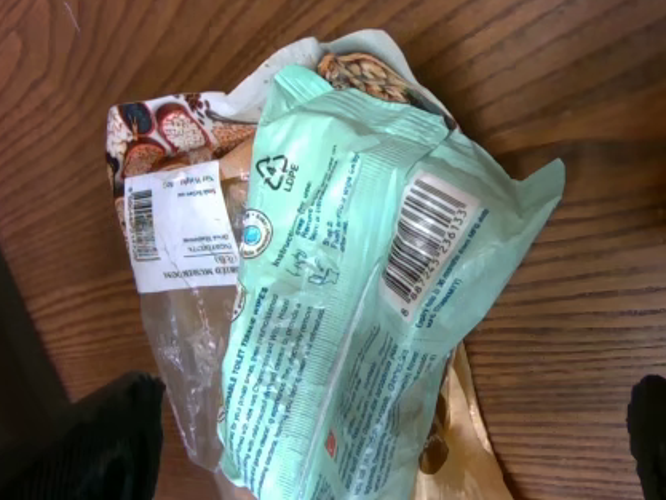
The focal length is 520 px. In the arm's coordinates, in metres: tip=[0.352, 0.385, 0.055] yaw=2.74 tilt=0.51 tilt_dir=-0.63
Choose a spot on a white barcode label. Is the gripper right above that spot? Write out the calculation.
White barcode label: pixel (440, 206)
Going straight down, the gripper lands at: (451, 348)
Offset right in the image ~ -0.006 m
Offset up in the image ~ 0.029 m
Image right, in the arm's axes = (cos(yaw), sin(yaw)) = (cos(2.74), sin(2.74)) = (-0.920, 0.391)
Image up, in the arm's axes = (-sin(yaw), cos(yaw)) = (-0.391, -0.920)
Move = offset right * image right + offset up * image up = -0.006 * (-0.920, 0.391) + 0.029 * (-0.391, -0.920) = (-0.006, -0.029) m
Target = tip + move = (0.352, 0.385) + (-0.006, -0.029) = (0.346, 0.356) m
Length of the move = sqrt((-0.006)**2 + (-0.029)**2) = 0.030 m
Lined up (within 0.02 m)? 0.030 >= 0.02, so no
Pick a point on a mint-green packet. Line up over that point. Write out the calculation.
Mint-green packet: pixel (393, 222)
Going straight down, the gripper lands at: (451, 348)
Offset right in the image ~ -0.017 m
Offset up in the image ~ 0.023 m
Image right, in the arm's axes = (cos(yaw), sin(yaw)) = (cos(2.74), sin(2.74)) = (-0.920, 0.391)
Image up, in the arm's axes = (-sin(yaw), cos(yaw)) = (-0.391, -0.920)
Move = offset right * image right + offset up * image up = -0.017 * (-0.920, 0.391) + 0.023 * (-0.391, -0.920) = (0.007, -0.028) m
Target = tip + move = (0.352, 0.385) + (0.007, -0.028) = (0.359, 0.357) m
Length of the move = sqrt(0.007**2 + (-0.028)**2) = 0.029 m
Lined up before moving (within 0.02 m)? 0.029 >= 0.02, so no
